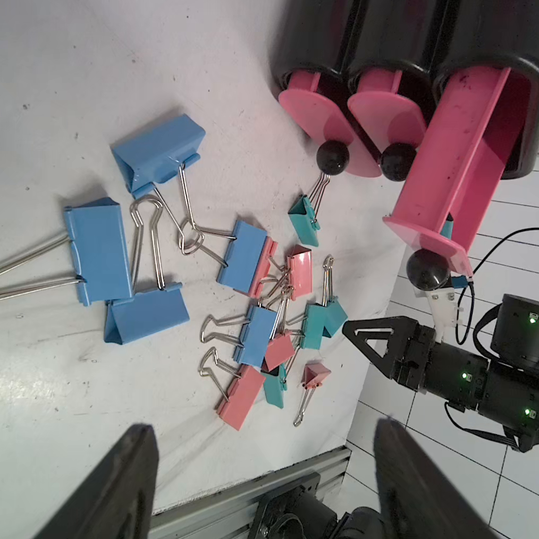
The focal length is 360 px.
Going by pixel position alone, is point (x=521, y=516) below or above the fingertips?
Below
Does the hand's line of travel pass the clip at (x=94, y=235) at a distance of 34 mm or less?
No
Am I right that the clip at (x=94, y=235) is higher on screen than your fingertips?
Yes
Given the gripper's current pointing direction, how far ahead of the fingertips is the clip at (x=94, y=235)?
10.1 cm
